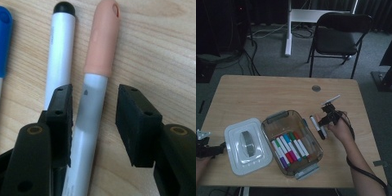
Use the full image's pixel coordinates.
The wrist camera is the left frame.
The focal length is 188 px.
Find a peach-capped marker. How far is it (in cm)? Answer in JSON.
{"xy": [101, 44], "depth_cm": 11.3}
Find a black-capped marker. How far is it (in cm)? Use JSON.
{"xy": [61, 44], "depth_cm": 11.5}
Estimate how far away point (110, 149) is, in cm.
12.0
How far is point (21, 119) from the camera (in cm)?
13.2
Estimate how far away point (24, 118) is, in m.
0.131
